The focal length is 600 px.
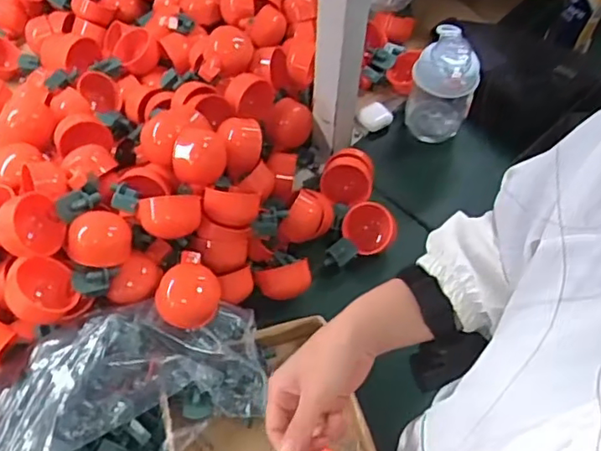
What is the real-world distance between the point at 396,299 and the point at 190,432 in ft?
0.84

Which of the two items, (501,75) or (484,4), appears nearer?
(501,75)

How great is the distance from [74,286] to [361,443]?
326 mm

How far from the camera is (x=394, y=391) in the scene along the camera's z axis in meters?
0.74

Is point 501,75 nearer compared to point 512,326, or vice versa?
point 512,326

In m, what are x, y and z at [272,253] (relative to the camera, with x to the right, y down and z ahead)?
(-0.033, 0.033, 0.693)

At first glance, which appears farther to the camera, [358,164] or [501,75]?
[501,75]

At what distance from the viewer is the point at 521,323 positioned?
371mm

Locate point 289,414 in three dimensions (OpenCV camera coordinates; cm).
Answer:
(-0.9, 15.5, 49.0)

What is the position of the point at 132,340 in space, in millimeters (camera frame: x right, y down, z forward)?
(-161, 110, 571)

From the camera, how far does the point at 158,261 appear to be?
2.109 feet

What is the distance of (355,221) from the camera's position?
74.5 cm

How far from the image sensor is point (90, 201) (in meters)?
0.61

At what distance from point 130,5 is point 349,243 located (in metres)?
0.53

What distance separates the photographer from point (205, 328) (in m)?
0.61

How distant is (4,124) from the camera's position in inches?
28.04

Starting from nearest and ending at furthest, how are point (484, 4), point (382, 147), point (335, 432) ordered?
point (335, 432)
point (382, 147)
point (484, 4)

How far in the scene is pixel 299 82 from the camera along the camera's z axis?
0.81 m

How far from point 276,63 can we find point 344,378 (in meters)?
0.47

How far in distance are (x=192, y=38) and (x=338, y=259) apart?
387 mm

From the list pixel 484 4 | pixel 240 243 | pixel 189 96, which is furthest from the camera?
pixel 484 4

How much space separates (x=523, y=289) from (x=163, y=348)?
350mm

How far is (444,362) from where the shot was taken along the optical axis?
50.1 centimetres
